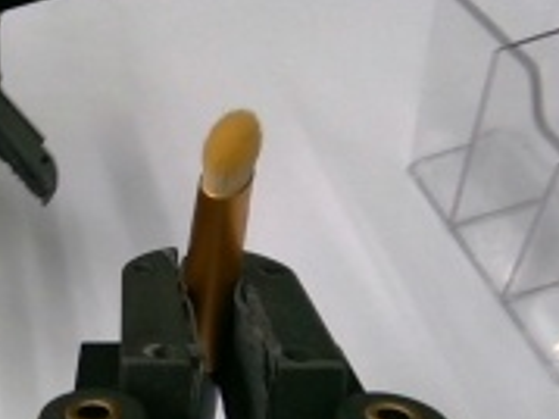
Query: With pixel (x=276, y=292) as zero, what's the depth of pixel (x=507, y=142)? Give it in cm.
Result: 16.8 cm
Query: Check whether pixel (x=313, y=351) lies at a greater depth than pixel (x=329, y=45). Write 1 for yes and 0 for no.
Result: 0
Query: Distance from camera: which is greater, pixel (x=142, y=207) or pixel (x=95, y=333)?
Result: pixel (x=142, y=207)
